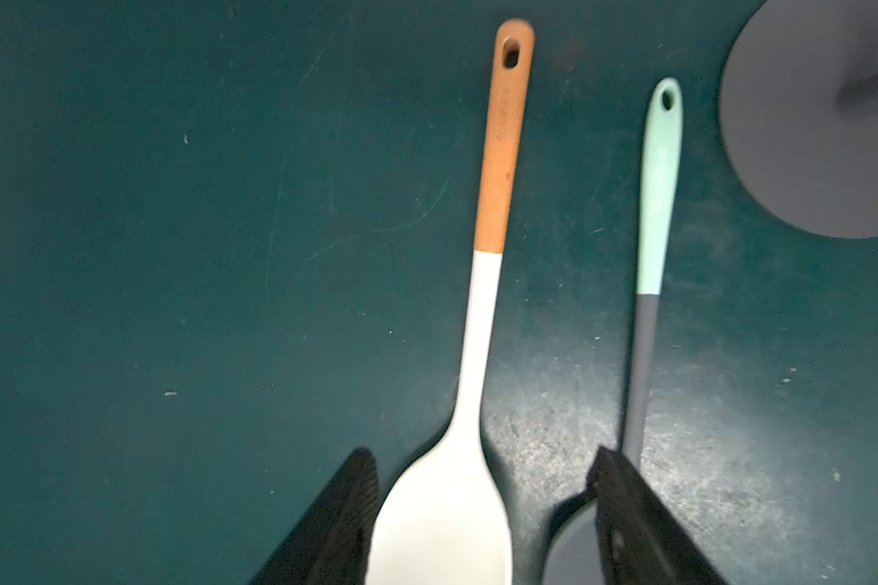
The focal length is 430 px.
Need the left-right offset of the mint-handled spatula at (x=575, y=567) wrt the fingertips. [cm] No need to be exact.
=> Something like 5 centimeters right.
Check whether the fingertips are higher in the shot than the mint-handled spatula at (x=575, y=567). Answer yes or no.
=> Yes.
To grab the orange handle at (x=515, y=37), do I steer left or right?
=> From what I can see, right.
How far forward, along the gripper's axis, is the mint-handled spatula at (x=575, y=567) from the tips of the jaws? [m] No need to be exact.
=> I'd say 0.08 meters.
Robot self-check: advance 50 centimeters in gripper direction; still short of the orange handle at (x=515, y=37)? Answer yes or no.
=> no
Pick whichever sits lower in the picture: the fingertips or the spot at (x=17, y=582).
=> In the picture, the spot at (x=17, y=582) appears lower than the fingertips.
